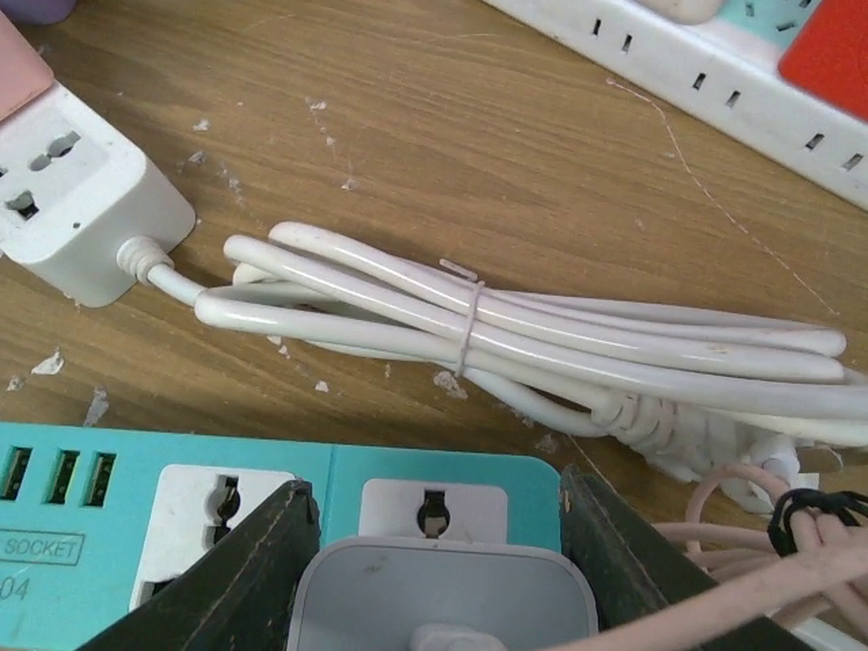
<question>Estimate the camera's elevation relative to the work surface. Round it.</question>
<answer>It's 6 inches up.</answer>
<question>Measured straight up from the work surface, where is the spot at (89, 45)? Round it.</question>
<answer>It's 0 inches up.</answer>
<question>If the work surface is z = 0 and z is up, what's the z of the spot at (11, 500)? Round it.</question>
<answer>It's 1 inch up.</answer>
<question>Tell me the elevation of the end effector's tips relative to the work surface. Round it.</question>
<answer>I'd estimate 2 inches.</answer>
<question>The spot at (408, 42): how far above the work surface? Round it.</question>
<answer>Its height is 0 inches.</answer>
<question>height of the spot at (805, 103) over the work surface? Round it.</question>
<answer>Its height is 1 inch.</answer>
